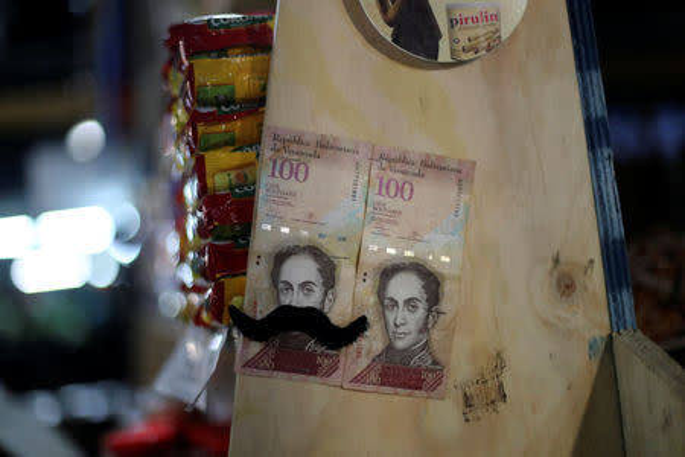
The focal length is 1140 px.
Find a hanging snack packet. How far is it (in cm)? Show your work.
Position in the image: (221, 32)
Edge pixels: (165, 41), (273, 28)
Apparent size = √((273 − 165)² + (41 − 28)²) = 109 px
Physical size ≈ 7.6 cm
Depth = focal length × physical size ÷ apparent size = 1140 × 7.6 ÷ 109 = 79.5 cm
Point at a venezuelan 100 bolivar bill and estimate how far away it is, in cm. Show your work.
Position in the image: (305, 246)
Edge pixels: (289, 377), (317, 136)
Apparent size = √((317 − 289)² + (377 − 136)²) = 243 px
Physical size ≈ 15.2 cm
Depth = focal length × physical size ÷ apparent size = 1140 × 15.2 ÷ 243 = 71.3 cm
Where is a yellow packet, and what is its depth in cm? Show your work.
Position in the image: (229, 79)
Edge pixels: (189, 86), (268, 72)
Apparent size = √((268 − 189)² + (86 − 72)²) = 80 px
Physical size ≈ 5.5 cm
Depth = focal length × physical size ÷ apparent size = 1140 × 5.5 ÷ 80 = 78.4 cm
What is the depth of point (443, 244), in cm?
73.2
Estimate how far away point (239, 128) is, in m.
0.793
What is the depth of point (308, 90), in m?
0.719
